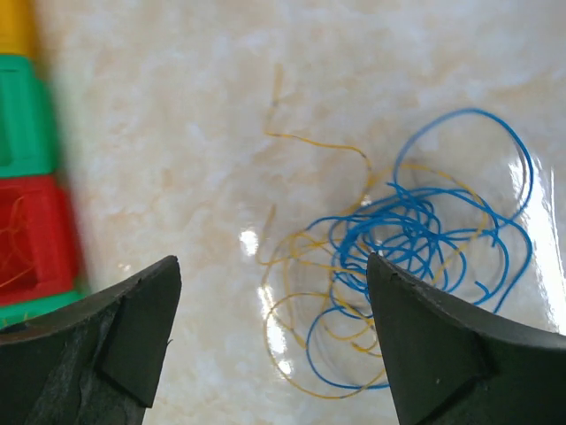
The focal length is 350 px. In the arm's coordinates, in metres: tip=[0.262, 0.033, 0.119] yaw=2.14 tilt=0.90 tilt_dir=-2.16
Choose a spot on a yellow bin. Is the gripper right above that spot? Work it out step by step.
Yellow bin: pixel (19, 33)
Where the gripper would land: (345, 234)
Offset right in the picture: about -0.328 m
Offset up in the picture: about 0.186 m
Picture right, in the arm's axes = (cos(yaw), sin(yaw)) = (cos(2.14), sin(2.14)) = (-0.539, 0.842)
Picture up, in the arm's axes = (-sin(yaw), cos(yaw)) = (-0.842, -0.539)
Move = offset right * picture right + offset up * picture up = -0.328 * (-0.539, 0.842) + 0.186 * (-0.842, -0.539) = (0.020, -0.376) m
Goal = tip + move = (0.262, 0.033) + (0.020, -0.376) = (0.282, -0.343) m
Length of the move = sqrt(0.020^2 + (-0.376)^2) = 0.377 m
Lined up (within 0.02 m)? 0.377 >= 0.02, so no
